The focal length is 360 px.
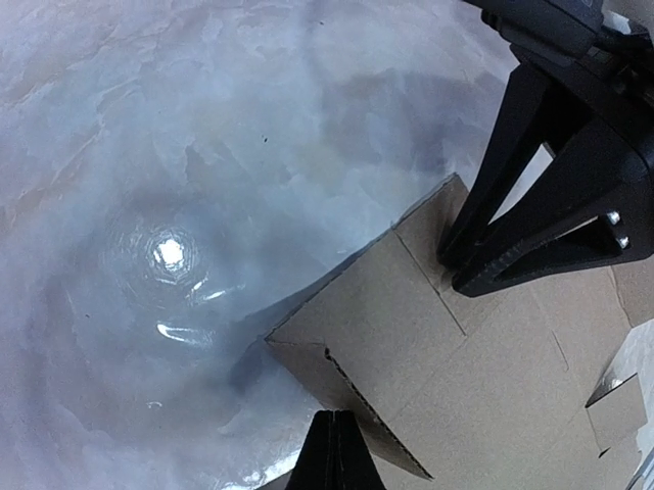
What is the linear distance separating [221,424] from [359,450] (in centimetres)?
6.9

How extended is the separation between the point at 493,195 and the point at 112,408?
15.6 centimetres

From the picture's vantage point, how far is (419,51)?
0.149m

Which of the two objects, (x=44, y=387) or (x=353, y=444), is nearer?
(x=353, y=444)

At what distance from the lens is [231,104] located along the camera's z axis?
12.6 cm

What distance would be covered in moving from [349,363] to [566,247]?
0.286 feet

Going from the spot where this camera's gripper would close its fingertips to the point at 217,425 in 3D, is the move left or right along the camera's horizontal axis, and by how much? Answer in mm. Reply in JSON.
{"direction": "left", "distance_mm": 42}

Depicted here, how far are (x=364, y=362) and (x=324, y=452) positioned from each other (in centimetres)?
6.0

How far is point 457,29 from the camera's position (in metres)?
0.157

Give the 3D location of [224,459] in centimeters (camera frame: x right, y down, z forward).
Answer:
(-3.9, 8.1, 11.7)

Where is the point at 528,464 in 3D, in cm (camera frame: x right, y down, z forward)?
(10.3, 11.2, 14.1)

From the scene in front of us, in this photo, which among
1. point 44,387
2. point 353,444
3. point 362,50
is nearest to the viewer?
point 353,444

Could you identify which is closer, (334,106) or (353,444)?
(353,444)

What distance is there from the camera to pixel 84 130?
0.111m

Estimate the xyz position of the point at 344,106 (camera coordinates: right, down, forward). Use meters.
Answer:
(0.007, -0.056, 0.137)

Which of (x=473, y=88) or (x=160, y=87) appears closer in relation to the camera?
(x=160, y=87)

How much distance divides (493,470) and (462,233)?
11.6 cm

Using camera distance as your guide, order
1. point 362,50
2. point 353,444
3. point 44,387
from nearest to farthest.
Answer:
point 353,444
point 44,387
point 362,50

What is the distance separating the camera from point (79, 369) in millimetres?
106

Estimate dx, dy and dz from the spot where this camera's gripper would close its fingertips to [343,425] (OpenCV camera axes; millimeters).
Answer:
(3, -6, -12)

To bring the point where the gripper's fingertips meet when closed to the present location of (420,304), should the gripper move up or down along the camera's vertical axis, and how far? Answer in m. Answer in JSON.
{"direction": "up", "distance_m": 0.028}

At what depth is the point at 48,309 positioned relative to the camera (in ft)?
0.341

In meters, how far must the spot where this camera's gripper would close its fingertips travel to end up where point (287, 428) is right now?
0.038

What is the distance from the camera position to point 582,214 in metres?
0.078

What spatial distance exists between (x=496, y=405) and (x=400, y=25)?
18.1 centimetres

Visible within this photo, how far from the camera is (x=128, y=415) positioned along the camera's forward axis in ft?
0.358

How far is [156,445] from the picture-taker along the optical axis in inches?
4.36
